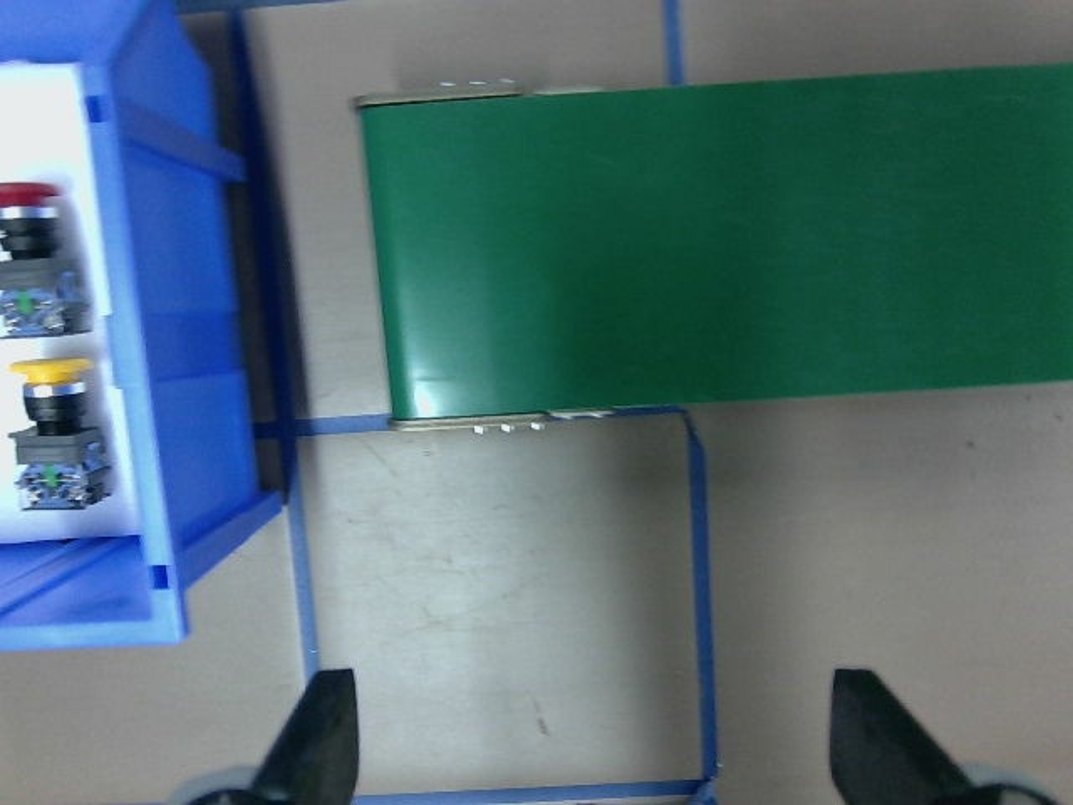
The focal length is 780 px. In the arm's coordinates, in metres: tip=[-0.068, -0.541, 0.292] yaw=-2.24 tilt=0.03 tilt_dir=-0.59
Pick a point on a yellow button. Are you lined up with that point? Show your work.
Yellow button: at (46, 369)
Spot straight below the gripper: (567, 462)
Gap right in the image ≈ -0.267 m
Gap up in the image ≈ 0.063 m
Image right, in the arm's axes = (cos(yaw), sin(yaw)) = (cos(-2.24), sin(-2.24)) = (-0.620, -0.784)
Image up, in the arm's axes = (-sin(yaw), cos(yaw)) = (0.784, -0.620)
Move = gap right × image right + gap up × image up = -0.267 × (-0.620, -0.784) + 0.063 × (0.784, -0.620) = (0.215, 0.170) m
Target = tip + move = (-0.068, -0.541) + (0.215, 0.170) = (0.147, -0.371) m
Length of the move = √(0.215² + 0.170²) = 0.274 m
Lined up (within 0.02 m)? 0.274 ≥ 0.02, so no
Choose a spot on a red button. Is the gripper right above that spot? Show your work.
Red button: at (17, 193)
Spot straight below the gripper: (567, 462)
Gap right in the image ≈ -0.270 m
Gap up in the image ≈ 0.150 m
Image right, in the arm's axes = (cos(yaw), sin(yaw)) = (cos(-2.24), sin(-2.24)) = (-0.620, -0.784)
Image up, in the arm's axes = (-sin(yaw), cos(yaw)) = (0.784, -0.620)
Move = gap right × image right + gap up × image up = -0.270 × (-0.620, -0.784) + 0.150 × (0.784, -0.620) = (0.285, 0.119) m
Target = tip + move = (-0.068, -0.541) + (0.285, 0.119) = (0.217, -0.422) m
Length of the move = √(0.285² + 0.119²) = 0.309 m
Lined up (within 0.02 m)? 0.309 ≥ 0.02, so no
